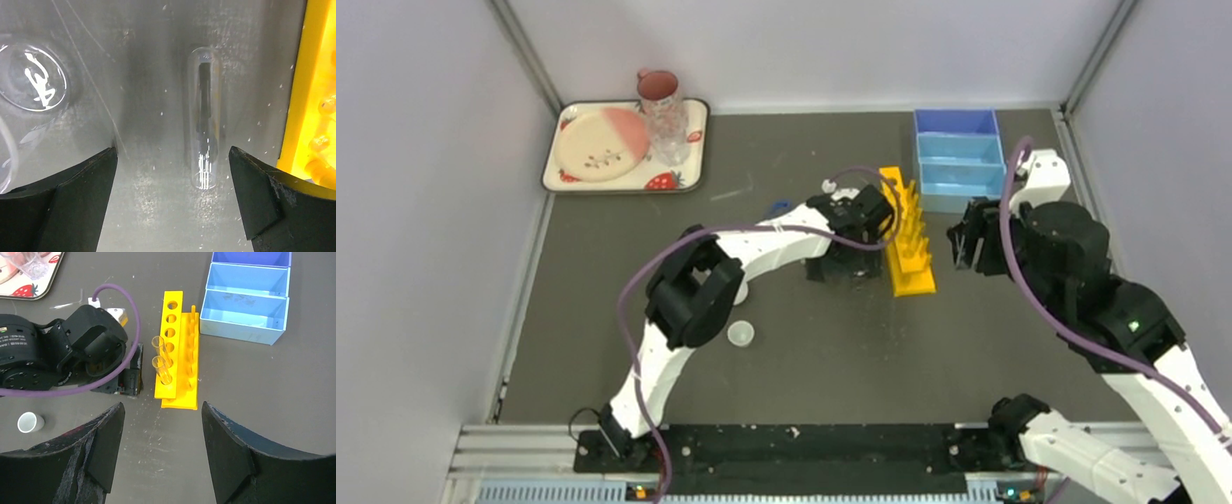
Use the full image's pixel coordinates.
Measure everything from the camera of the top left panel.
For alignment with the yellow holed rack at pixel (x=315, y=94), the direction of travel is right.
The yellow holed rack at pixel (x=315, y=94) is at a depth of 5 inches.
